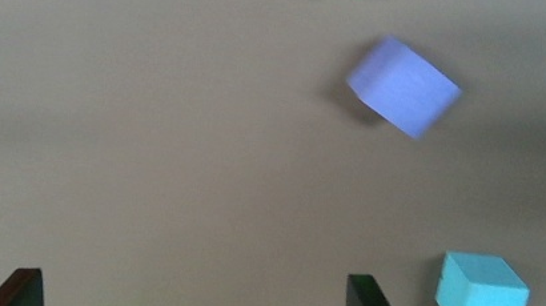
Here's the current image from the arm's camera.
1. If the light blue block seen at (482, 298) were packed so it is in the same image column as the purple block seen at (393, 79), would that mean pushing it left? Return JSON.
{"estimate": "yes"}
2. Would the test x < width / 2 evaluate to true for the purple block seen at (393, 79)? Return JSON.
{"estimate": "no"}
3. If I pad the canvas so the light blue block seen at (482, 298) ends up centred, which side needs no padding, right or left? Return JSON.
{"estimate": "left"}
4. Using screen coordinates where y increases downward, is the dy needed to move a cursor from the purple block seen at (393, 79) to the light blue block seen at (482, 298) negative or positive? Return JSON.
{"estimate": "positive"}
